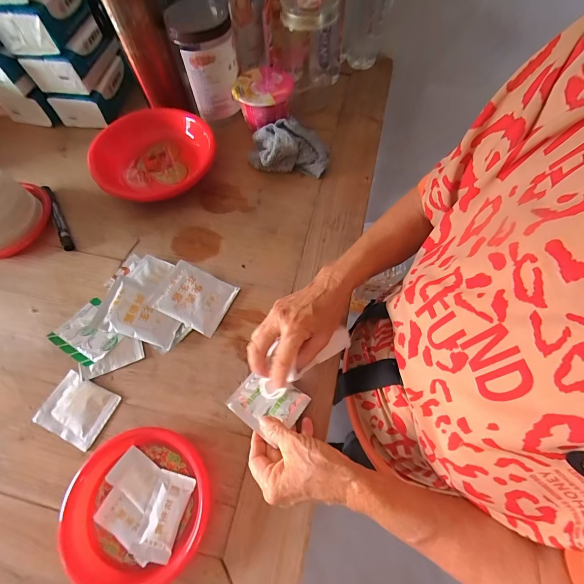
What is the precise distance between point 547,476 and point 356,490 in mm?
140

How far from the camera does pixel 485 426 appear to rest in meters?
0.219

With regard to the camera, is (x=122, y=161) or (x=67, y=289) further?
(x=122, y=161)

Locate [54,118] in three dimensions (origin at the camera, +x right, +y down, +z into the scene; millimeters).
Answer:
(-427, -311, 550)

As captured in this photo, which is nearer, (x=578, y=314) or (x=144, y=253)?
(x=578, y=314)

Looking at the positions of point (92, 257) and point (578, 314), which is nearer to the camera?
point (578, 314)

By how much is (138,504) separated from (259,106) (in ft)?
1.821

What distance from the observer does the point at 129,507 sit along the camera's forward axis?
0.319 m

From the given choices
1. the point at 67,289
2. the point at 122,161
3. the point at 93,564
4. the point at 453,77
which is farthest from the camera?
the point at 453,77

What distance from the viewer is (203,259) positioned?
1.470 feet

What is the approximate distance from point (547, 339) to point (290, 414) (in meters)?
0.260

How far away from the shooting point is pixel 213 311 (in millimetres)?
405

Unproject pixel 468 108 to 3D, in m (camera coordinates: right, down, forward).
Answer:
(0.466, -0.485, 0.809)

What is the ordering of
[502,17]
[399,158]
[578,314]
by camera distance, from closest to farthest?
1. [578,314]
2. [502,17]
3. [399,158]

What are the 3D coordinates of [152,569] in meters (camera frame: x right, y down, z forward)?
(-0.136, 0.270, 0.297)

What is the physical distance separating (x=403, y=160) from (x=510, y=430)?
0.886 meters

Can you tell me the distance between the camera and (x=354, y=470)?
0.279 m

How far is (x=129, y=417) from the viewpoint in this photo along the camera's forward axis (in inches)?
14.28

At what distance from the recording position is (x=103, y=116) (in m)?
0.540

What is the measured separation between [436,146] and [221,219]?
0.714 m

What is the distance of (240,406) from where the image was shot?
0.355 meters

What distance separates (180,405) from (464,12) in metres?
0.915

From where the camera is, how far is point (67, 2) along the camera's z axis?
450 mm
